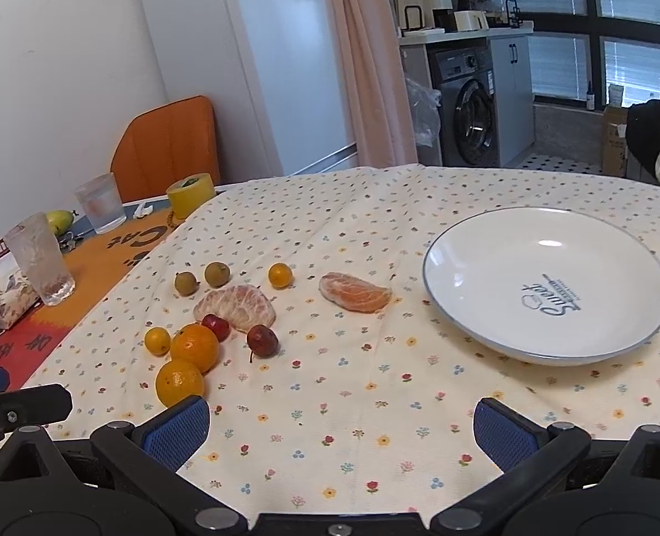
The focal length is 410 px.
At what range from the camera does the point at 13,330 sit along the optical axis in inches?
18.89

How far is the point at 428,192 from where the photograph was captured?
511 millimetres

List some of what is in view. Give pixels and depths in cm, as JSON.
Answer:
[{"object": "white plate", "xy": [547, 339], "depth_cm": 26.9}]

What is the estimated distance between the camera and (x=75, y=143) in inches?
45.12

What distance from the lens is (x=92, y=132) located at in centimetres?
118.4

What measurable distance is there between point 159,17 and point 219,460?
1.40 metres

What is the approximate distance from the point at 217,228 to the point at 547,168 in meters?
2.36

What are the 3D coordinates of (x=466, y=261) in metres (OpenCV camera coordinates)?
(0.119, -0.007, 0.348)

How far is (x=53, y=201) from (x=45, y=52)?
0.52 meters

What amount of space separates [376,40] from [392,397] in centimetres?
125.3

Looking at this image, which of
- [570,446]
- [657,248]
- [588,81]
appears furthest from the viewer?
[588,81]

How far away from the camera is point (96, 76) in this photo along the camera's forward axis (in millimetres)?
1132

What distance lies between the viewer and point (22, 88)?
952 mm

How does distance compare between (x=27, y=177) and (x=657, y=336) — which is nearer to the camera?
(x=657, y=336)

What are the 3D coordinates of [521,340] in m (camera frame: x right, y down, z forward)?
(0.139, 0.051, 0.275)

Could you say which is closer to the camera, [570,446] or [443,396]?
[570,446]

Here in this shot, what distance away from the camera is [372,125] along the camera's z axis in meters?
1.31

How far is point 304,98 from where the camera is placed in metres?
1.14
